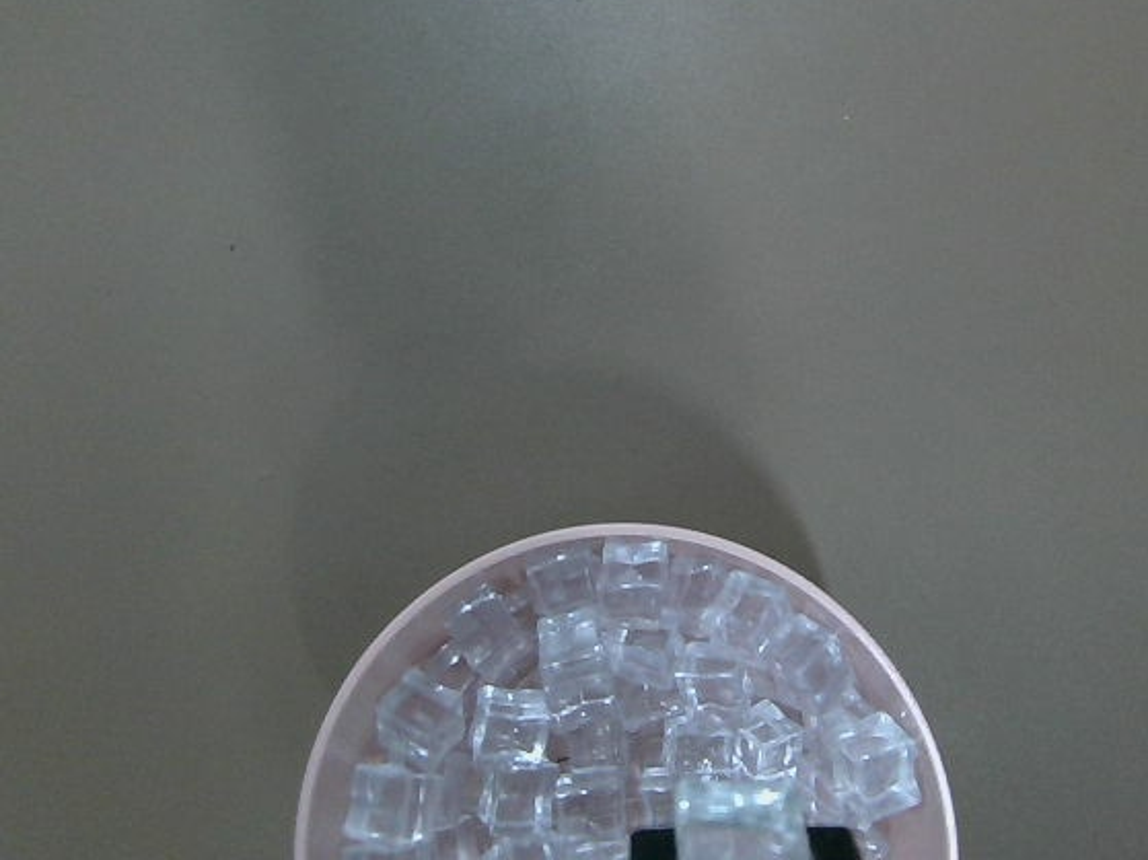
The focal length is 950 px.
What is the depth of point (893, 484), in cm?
38.5
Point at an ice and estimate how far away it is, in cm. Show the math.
Location: (509, 731)
Edge pixels: (474, 725), (548, 731)
Span in pixels = sqrt((548 - 474)^2 + (731 - 725)^2) = 74 px
Actual span ≈ 2.6 cm
Depth = focal length * actual span / span in pixels = 950 * 2.6 / 74 = 33.4 cm
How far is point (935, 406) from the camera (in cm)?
38.6
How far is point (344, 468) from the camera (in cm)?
39.0
